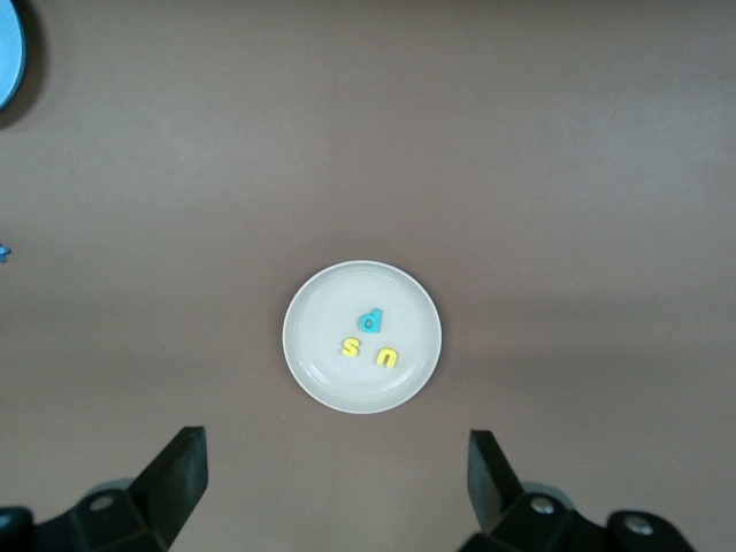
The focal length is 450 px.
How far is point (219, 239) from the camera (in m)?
0.563
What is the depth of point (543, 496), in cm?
10.8
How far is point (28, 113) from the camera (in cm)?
54.2
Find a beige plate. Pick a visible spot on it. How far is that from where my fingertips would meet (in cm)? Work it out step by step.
Where the fingertips would meet: pixel (341, 439), depth ≈ 16.4 cm
Beige plate: pixel (311, 368), depth ≈ 57.8 cm
Ahead = object depth - fingertip depth = 57.8 - 16.4 = 41.4 cm
Right of the fingertips ≈ -6.7 cm
Down from the fingertips ≈ 5.8 cm
Distance = √(ahead² + right² + down²) = √(41.4² + (-6.7)² + 5.8²) = 42.3 cm
